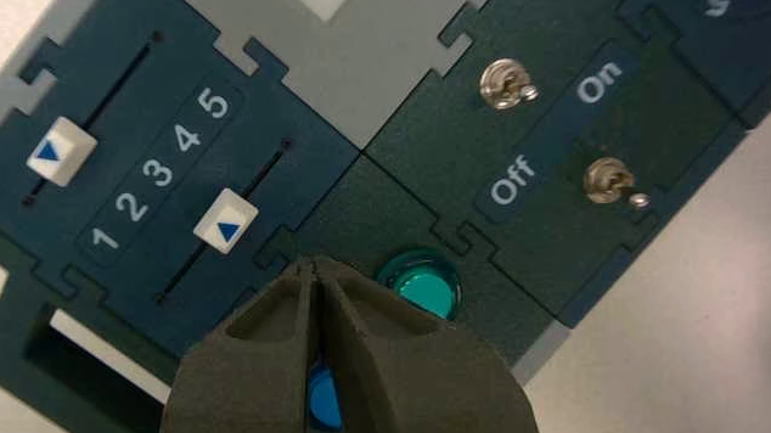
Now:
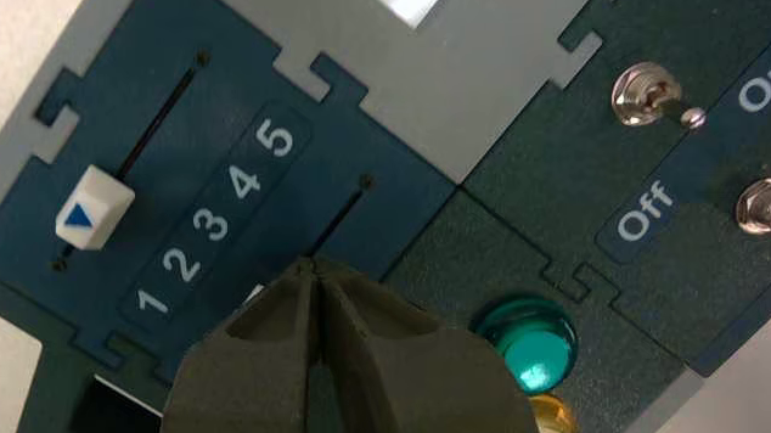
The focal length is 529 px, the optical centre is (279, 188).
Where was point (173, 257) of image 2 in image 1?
[125, 199]
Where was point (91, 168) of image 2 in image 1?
[62, 118]
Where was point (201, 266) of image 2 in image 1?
[148, 209]
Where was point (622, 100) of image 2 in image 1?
[487, 88]
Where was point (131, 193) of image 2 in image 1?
[94, 141]
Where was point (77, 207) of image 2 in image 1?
[47, 144]
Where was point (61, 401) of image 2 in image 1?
[19, 327]
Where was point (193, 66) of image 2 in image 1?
[150, 41]
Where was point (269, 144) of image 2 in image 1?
[208, 107]
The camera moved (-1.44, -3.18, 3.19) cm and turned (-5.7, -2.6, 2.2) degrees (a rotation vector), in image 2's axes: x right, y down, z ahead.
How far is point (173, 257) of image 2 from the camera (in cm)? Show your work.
In image 1: (125, 199)
Lens distortion: small
With the camera's turn undone = (125, 199) rotated by (5.7, 2.6, -2.2) degrees = (150, 152)
Shift in y = 152 - 257 = -105 px
Pixels from centre = 152 - 188 = -36 px
Depth = (focal length * move down - pixels from centre * move ahead) / shift = (529 * (-3.18) - (-36) * 3.19) / (-105) = (-1682.22 - (-114.84)) / (-105) = -1567.38 / (-105) = 14.9 cm
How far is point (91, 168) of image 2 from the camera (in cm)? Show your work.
In image 1: (62, 118)
Lens distortion: small
With the camera's turn undone = (62, 118) rotated by (5.7, 2.6, -2.2) degrees = (83, 73)
Shift in y = 73 - 168 = -95 px
Pixels from centre = 73 - 188 = -115 px
Depth = (focal length * move down - pixels from centre * move ahead) / shift = (529 * (-3.18) - (-115) * 3.19) / (-95) = (-1682.22 - (-366.85)) / (-95) = -1315.37 / (-95) = 13.8 cm
